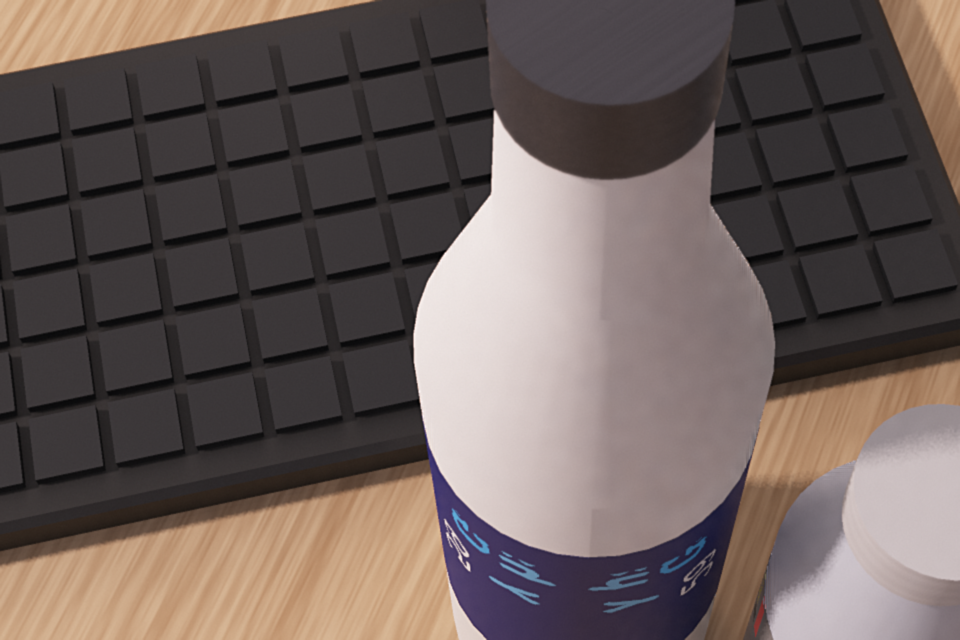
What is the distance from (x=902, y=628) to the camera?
304 mm

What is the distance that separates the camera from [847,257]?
17.54 inches

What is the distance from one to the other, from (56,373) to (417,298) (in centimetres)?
8.9

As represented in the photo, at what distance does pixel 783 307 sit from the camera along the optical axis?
17.32 inches

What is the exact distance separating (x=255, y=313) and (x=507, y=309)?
18.5 centimetres

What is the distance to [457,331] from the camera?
283mm

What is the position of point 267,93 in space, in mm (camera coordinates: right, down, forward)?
(-55, -59, 475)

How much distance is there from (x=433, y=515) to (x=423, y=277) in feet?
0.191

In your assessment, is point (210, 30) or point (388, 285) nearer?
point (388, 285)

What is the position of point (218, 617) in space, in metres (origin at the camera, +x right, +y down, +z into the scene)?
(-0.061, 0.070, 0.428)

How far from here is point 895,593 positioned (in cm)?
29.5

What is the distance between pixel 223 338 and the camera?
44.1 centimetres

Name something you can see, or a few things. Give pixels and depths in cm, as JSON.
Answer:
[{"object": "bottle", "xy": [594, 334], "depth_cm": 26.3}]

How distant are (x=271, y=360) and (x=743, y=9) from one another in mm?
156

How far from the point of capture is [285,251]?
0.452 meters

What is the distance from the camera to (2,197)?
465 mm

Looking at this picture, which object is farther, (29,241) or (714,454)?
(29,241)

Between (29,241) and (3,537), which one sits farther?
(29,241)
